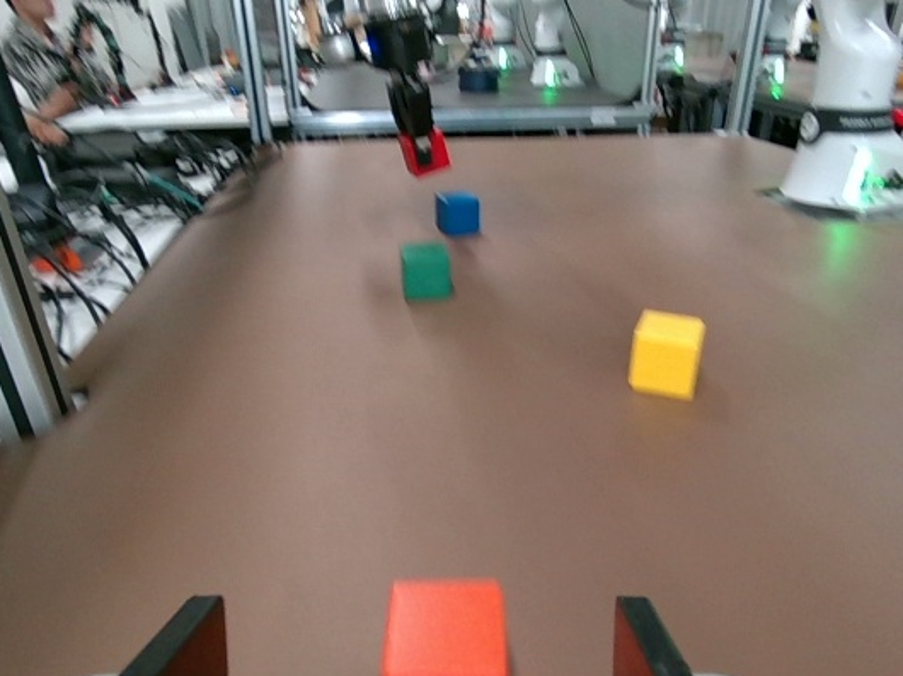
[INFO] fingertips nearer the yellow cube at (668, 341) or the orange cube at (445, 653): The orange cube
